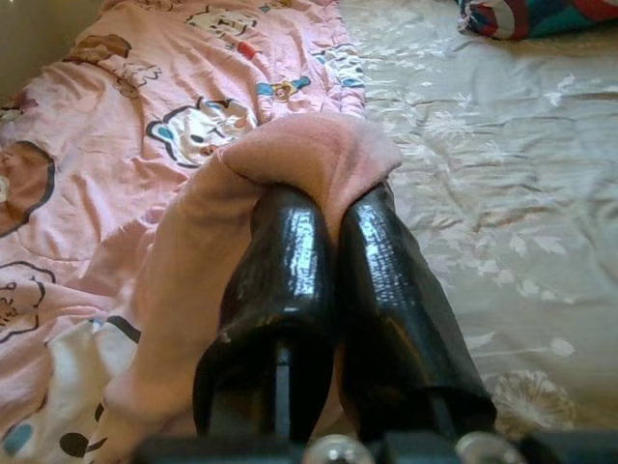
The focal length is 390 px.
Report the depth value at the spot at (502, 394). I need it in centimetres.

36.7 centimetres.

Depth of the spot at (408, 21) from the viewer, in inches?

40.5 inches.

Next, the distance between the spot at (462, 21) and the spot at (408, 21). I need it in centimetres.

13.6 centimetres.

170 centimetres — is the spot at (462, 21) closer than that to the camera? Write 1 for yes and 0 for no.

1

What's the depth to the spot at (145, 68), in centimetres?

77.6 centimetres.

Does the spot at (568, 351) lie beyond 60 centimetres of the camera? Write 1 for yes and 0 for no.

0

